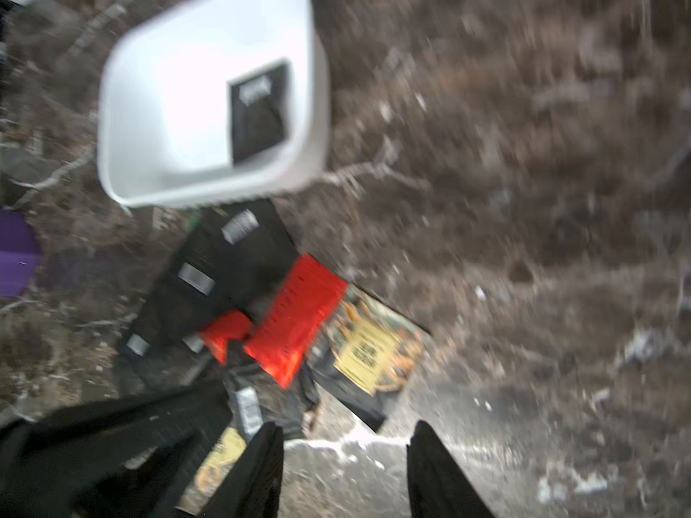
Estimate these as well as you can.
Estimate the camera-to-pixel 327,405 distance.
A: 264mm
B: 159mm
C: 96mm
A
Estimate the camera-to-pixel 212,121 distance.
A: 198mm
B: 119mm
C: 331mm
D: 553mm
C
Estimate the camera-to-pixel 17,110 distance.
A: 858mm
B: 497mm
B
